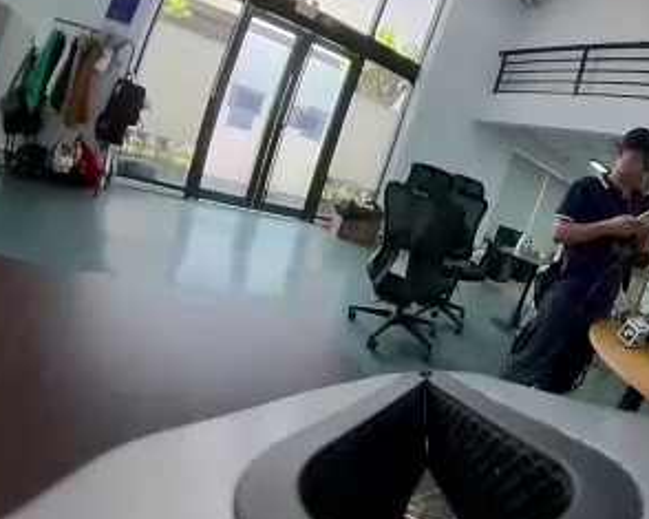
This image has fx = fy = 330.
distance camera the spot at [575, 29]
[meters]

approximately 3.26 m

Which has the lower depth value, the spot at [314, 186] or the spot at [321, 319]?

the spot at [321, 319]

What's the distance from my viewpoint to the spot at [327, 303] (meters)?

approximately 2.57 m

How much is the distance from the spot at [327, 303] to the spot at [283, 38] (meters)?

approximately 3.40 m

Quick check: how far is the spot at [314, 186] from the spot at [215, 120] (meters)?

approximately 1.59 m

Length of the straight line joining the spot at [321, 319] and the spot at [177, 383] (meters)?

approximately 1.06 m

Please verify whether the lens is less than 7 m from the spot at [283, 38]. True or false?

true

